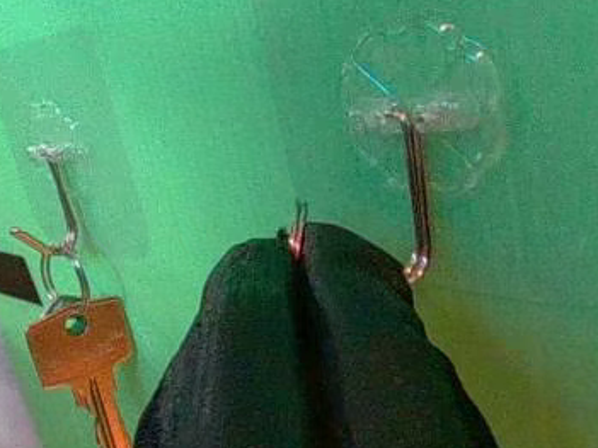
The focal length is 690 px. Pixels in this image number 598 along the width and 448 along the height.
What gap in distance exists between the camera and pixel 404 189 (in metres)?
0.10

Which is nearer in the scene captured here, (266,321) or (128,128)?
(266,321)

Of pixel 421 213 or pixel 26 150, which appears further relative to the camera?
pixel 26 150

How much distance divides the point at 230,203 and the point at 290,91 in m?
0.03

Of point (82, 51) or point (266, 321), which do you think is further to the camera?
point (82, 51)

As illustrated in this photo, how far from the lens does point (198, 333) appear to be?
0.08 meters

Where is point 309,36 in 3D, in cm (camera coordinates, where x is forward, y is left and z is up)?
(10.1, -0.1, 2.8)

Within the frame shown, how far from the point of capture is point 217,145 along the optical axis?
0.407 ft

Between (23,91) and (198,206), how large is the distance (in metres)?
0.06

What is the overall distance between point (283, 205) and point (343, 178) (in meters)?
0.01

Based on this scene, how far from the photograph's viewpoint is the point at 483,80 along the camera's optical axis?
8.7cm

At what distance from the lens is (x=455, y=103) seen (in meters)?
0.09

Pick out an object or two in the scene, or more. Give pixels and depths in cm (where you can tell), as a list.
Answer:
- empty hook [419,191]: 9.9 cm
- key ring [297,227]

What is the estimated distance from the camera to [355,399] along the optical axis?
6.6cm

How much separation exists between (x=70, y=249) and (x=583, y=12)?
0.13 metres

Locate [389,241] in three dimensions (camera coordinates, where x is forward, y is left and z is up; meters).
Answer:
(0.107, -0.013, -0.002)

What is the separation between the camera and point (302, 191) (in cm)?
11.4

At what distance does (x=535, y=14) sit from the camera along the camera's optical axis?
7.9 cm
